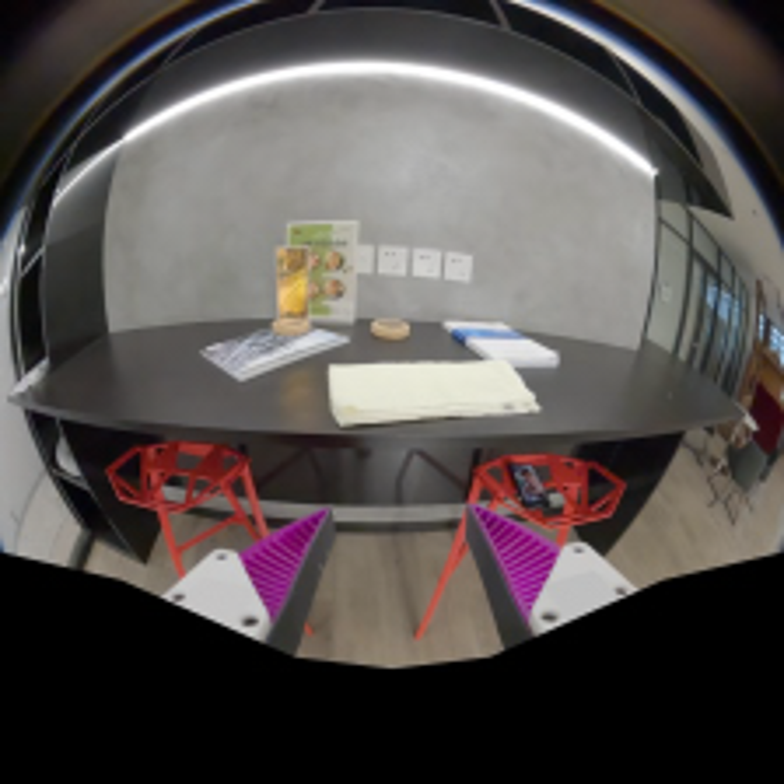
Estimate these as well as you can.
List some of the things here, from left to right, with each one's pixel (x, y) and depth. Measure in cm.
1. magazine: [260, 351], 64.0 cm
2. magazine: [330, 243], 78.3 cm
3. white wall socket: [365, 253], 85.1 cm
4. wooden ring: [383, 327], 78.2 cm
5. white wall socket: [393, 260], 86.7 cm
6. white wall socket: [425, 260], 87.4 cm
7. cream folded cloth: [428, 390], 51.0 cm
8. white wall socket: [456, 267], 88.9 cm
9. blue and white book: [495, 341], 77.7 cm

